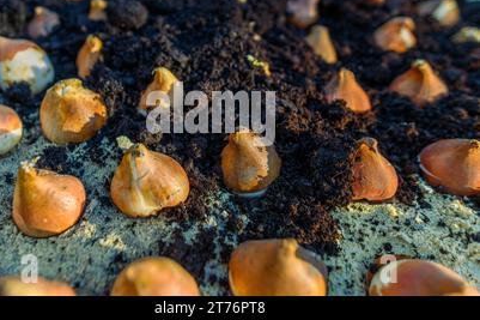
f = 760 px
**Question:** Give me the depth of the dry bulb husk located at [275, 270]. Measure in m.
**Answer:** 0.292

